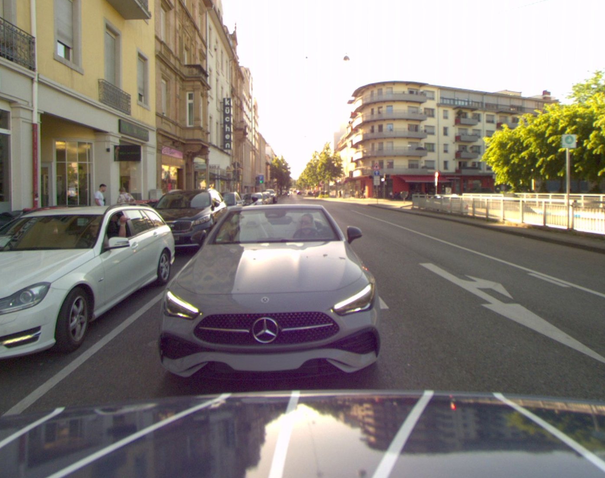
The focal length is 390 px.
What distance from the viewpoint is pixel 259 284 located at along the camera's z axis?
3.34 metres

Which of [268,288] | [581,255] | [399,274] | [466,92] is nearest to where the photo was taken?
[268,288]

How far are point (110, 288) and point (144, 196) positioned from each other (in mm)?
14074

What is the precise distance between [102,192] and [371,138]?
53977 mm

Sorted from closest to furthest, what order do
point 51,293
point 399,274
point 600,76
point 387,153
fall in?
point 51,293
point 399,274
point 600,76
point 387,153

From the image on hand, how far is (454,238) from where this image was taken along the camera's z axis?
1345 centimetres

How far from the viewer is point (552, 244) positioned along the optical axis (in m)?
11.9

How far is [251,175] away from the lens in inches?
2385

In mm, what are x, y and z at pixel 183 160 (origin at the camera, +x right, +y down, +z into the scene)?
(-7106, -4641, 22800)

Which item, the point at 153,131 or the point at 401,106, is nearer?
the point at 153,131

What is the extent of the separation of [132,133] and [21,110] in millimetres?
6369

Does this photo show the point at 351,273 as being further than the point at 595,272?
No

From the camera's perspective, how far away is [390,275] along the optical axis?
775 centimetres

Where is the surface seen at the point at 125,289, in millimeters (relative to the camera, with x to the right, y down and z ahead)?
(-2354, 652, 5304)

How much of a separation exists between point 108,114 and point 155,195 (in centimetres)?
490

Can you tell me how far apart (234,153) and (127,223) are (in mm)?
39240

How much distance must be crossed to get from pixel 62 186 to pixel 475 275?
15.2 meters

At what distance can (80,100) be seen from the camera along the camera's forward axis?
11.7 m

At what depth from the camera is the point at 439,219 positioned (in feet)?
69.1

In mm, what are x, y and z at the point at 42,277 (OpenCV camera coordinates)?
(-2680, 382, 4078)

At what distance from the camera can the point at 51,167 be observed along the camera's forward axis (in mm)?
13012

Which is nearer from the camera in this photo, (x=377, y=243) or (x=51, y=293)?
(x=51, y=293)

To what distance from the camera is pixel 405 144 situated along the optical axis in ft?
198
